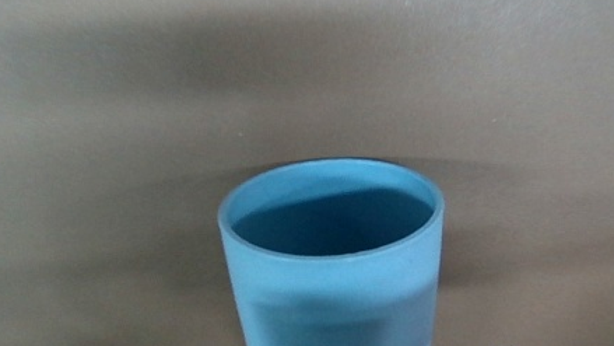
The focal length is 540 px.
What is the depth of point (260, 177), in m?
0.209
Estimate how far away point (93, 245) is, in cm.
22.4
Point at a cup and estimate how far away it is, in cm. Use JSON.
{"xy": [330, 238], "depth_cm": 22.2}
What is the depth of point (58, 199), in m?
0.218
